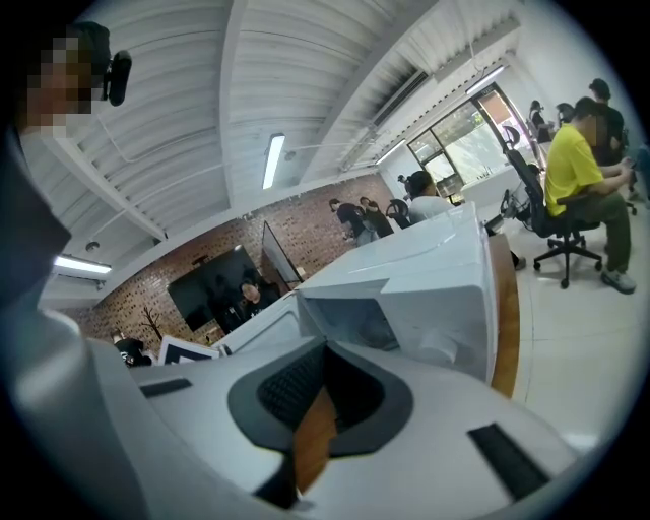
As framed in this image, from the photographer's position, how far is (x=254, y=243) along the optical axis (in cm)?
291.5

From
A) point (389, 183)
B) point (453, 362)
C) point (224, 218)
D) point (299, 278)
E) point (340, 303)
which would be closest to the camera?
point (453, 362)

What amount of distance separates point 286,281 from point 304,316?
7.941 ft

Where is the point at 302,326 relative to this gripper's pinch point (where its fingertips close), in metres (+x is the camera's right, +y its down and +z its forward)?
(-0.062, 0.147, 0.329)

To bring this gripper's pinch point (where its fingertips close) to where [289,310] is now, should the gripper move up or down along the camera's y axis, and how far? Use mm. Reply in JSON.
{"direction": "down", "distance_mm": 93}

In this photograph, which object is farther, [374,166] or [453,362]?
[374,166]

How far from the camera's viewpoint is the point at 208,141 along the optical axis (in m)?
1.377

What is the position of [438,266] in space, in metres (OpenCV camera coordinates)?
(0.114, 0.007, 0.135)

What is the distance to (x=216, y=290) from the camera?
187.7 cm

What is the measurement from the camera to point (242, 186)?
2.666 meters

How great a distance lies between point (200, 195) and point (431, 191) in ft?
10.931

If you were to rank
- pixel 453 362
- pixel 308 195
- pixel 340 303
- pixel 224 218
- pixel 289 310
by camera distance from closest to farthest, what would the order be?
pixel 453 362 → pixel 289 310 → pixel 340 303 → pixel 224 218 → pixel 308 195

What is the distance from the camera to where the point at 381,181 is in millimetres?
5156

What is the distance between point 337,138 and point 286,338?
3848 mm

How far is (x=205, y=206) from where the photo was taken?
8.226 ft

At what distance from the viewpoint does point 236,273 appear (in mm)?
2038

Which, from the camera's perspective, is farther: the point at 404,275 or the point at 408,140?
the point at 408,140

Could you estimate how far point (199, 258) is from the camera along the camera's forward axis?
1867mm

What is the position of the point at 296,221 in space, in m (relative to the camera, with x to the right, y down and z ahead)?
(-0.665, -0.860, 3.402)

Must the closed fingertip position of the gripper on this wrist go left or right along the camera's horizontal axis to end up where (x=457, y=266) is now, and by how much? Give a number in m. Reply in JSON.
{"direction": "right", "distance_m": 0.127}

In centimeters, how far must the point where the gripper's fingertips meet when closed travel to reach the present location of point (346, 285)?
15.1

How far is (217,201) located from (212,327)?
2.369 meters

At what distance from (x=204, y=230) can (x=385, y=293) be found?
11.363 feet

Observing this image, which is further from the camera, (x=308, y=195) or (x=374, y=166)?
(x=374, y=166)

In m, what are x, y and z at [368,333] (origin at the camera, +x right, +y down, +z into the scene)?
(0.122, 0.210, 0.402)

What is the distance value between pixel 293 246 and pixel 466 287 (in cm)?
327.4

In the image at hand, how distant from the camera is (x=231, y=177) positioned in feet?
6.589
